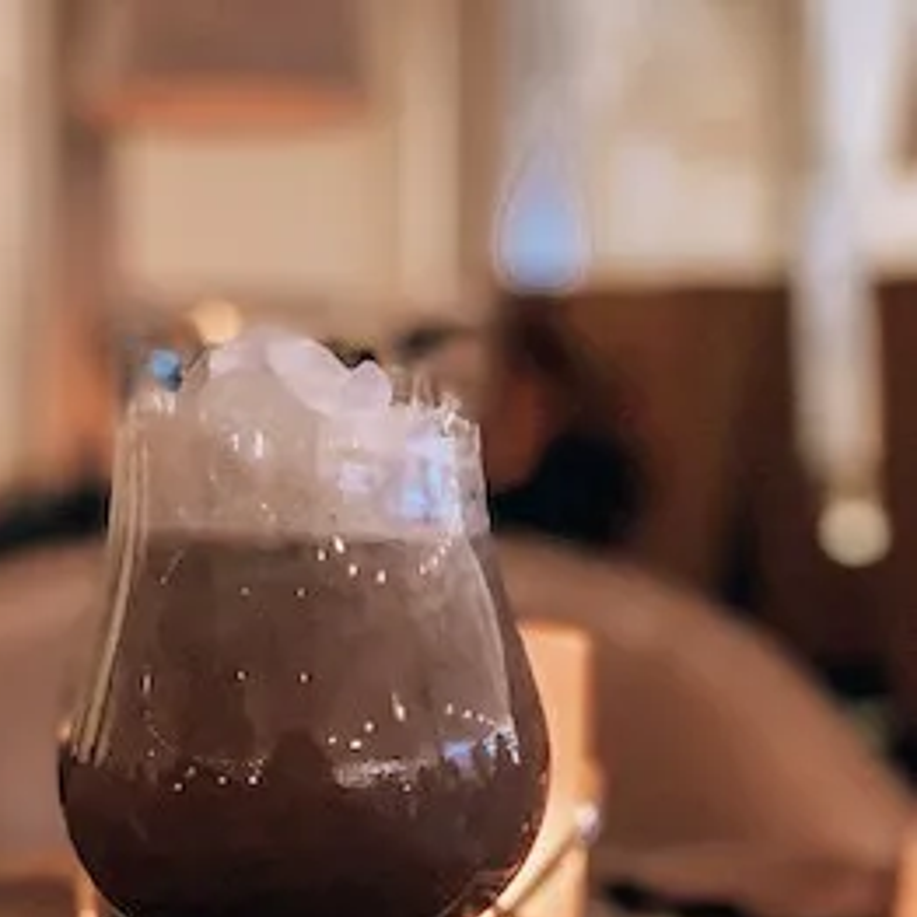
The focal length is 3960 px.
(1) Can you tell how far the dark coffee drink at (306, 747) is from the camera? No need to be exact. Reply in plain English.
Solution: Maybe 604mm.
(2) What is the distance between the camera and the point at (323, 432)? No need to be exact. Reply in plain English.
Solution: The point at (323, 432) sits about 605mm away.
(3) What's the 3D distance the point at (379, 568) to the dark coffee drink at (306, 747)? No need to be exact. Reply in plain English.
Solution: It's about 30mm.
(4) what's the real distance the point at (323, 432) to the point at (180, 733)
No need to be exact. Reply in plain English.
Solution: roughly 51mm
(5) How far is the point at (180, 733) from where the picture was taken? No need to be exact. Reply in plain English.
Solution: 607mm or so.
